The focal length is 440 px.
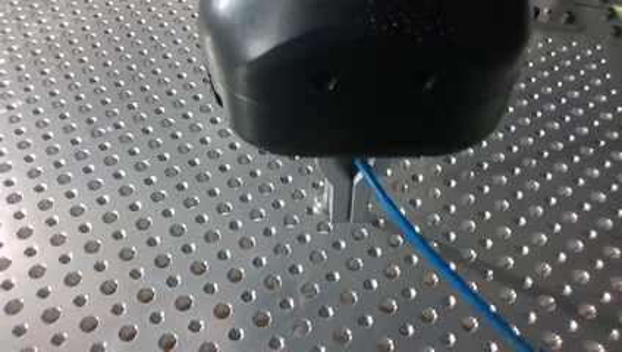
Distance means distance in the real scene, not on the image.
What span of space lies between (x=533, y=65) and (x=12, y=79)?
39.6 cm

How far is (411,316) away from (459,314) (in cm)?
2.5

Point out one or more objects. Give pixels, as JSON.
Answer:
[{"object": "blue cable", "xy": [426, 254]}]

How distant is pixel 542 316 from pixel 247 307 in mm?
149

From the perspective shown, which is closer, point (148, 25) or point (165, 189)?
point (165, 189)

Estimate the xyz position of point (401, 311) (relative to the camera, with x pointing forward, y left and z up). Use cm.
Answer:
(22.5, -4.3, -6.1)

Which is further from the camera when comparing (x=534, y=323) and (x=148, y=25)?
(x=148, y=25)

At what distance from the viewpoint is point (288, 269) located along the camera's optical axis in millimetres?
238

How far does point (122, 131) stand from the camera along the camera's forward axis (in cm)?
29.7

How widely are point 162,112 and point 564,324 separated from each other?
0.277 meters

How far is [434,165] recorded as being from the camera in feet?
0.943

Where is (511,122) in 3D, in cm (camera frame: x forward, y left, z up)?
(31.4, -13.7, 4.7)

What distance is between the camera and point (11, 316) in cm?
21.7

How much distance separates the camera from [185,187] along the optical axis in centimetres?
27.3

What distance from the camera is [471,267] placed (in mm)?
242

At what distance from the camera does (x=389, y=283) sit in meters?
0.234

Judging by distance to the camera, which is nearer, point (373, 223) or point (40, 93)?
point (373, 223)

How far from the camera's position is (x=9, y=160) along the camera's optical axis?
0.278 meters
